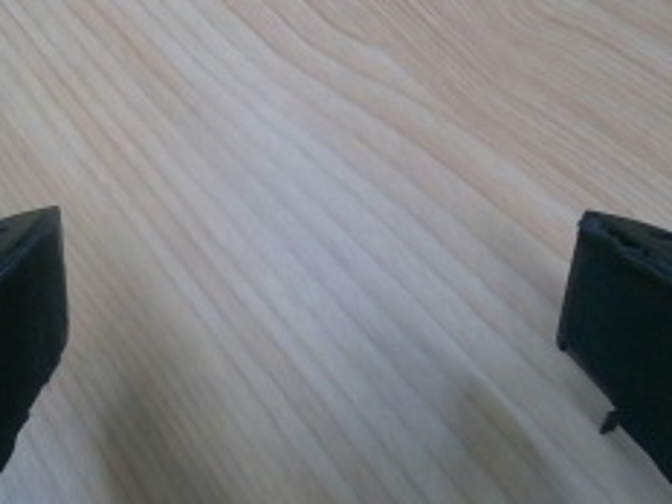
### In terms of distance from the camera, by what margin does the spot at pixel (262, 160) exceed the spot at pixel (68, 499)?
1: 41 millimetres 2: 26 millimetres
1: 41 millimetres

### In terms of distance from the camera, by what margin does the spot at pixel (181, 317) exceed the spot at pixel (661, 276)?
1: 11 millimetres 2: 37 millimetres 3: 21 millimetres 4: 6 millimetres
2: 37 millimetres

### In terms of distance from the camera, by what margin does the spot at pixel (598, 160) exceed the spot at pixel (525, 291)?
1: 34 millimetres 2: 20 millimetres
2: 20 millimetres

